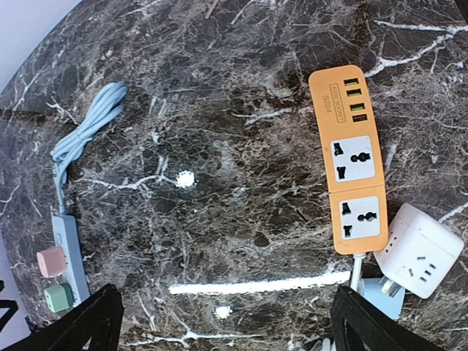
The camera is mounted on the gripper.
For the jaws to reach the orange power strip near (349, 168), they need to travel 9.9 cm to the right, 1.2 cm up and 11.0 cm forward.
